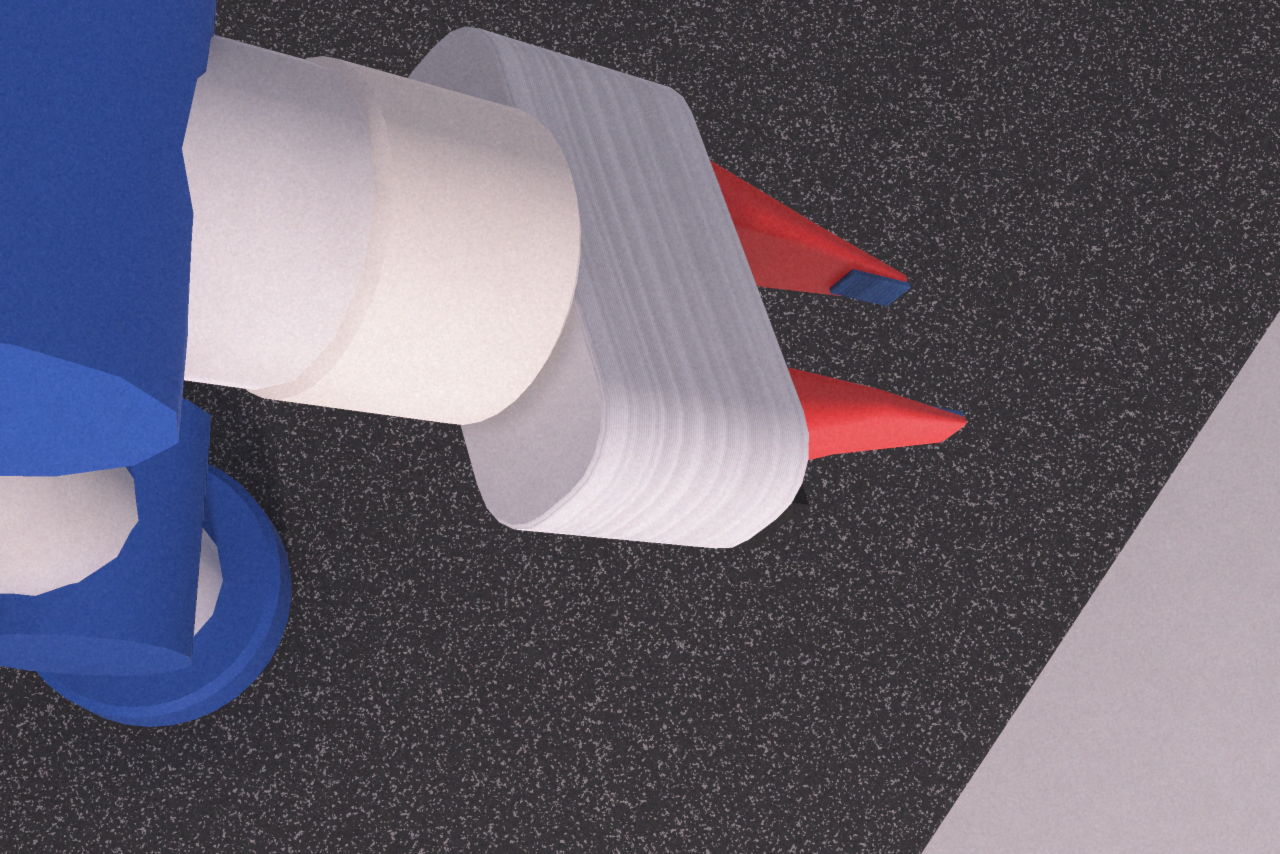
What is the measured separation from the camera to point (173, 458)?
0.747m

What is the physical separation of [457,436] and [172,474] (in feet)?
0.600

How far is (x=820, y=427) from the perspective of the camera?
47.5 centimetres

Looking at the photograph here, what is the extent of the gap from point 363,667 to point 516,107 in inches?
18.68

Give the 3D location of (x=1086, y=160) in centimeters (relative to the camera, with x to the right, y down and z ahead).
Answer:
(21.6, -12.9, 93.8)

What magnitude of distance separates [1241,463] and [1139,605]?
0.564 ft

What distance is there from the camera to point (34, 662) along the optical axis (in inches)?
30.08

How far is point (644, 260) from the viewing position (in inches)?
17.38

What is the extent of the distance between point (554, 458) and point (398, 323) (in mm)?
49

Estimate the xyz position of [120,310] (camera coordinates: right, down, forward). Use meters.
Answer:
(-0.088, -0.020, 0.328)

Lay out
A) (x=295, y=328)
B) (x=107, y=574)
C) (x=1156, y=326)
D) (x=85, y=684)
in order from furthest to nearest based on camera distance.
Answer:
(x=1156, y=326)
(x=85, y=684)
(x=107, y=574)
(x=295, y=328)

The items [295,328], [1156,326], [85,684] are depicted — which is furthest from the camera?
[1156,326]

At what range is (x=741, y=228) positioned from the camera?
502mm

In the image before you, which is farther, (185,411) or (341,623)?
(341,623)

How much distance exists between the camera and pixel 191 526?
2.475 ft

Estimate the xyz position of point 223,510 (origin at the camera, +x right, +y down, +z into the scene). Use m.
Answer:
(-0.184, 0.037, 0.856)

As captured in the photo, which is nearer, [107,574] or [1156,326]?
[107,574]

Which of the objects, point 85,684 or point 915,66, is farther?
point 915,66

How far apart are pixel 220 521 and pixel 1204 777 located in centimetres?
115.7

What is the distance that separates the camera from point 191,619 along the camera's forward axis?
0.750m

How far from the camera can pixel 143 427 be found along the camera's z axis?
0.354m

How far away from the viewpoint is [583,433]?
0.410 metres

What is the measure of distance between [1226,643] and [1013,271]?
0.965m
